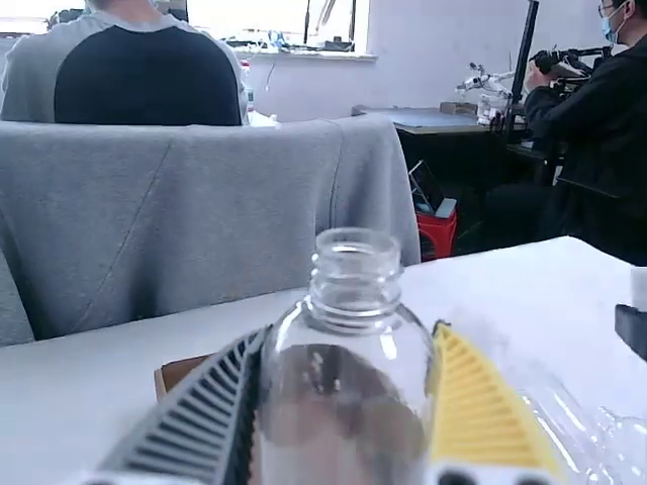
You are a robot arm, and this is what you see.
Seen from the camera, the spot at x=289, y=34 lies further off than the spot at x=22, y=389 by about 2041 mm.
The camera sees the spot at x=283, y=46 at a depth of 2444 mm.
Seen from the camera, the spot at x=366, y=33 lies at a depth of 2525 mm.
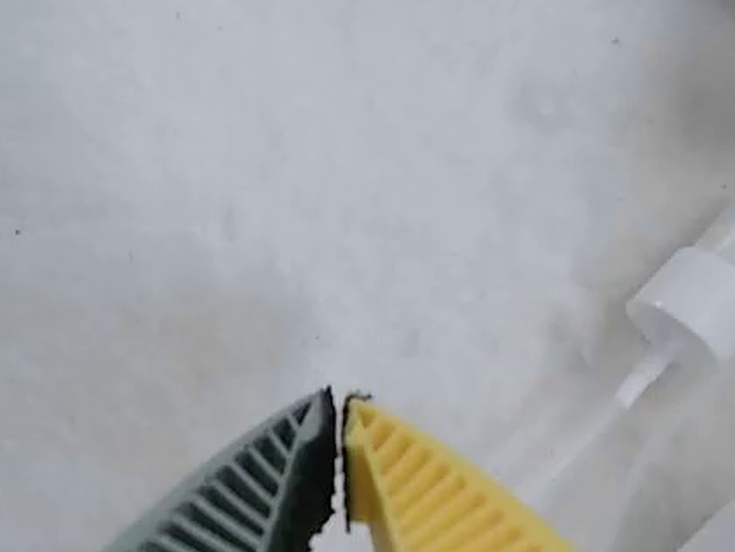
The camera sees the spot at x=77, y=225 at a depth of 192 mm.
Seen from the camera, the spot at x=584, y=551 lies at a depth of 167 mm.
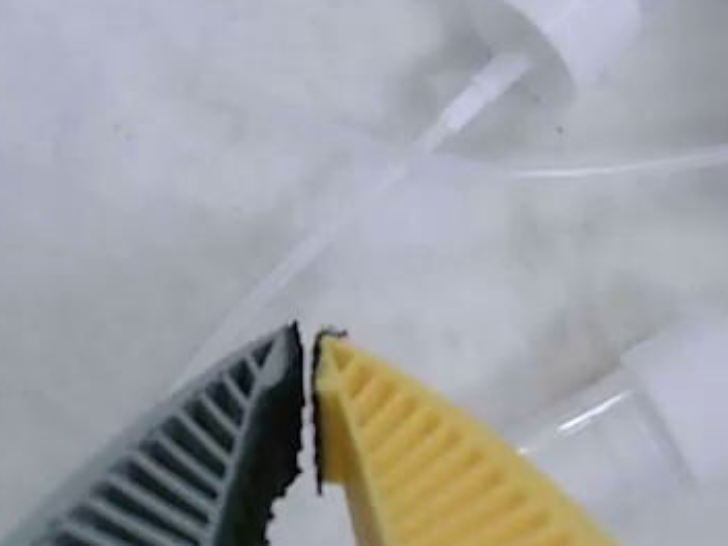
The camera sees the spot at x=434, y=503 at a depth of 104 mm.
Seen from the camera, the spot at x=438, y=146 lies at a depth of 162 mm.
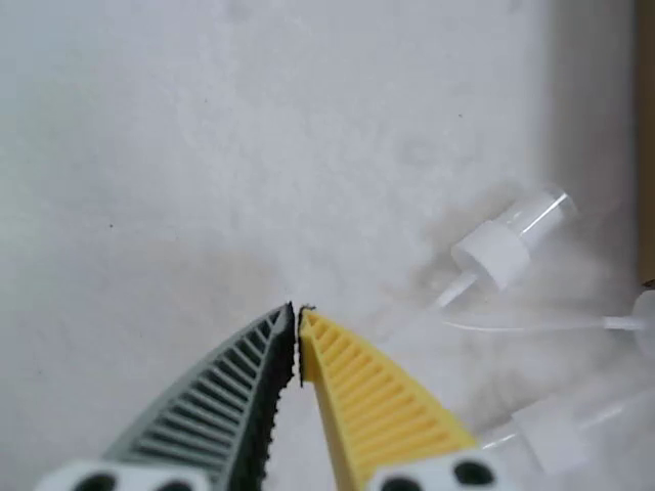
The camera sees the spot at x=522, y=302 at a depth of 173 mm.
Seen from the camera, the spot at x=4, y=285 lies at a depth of 192 mm.
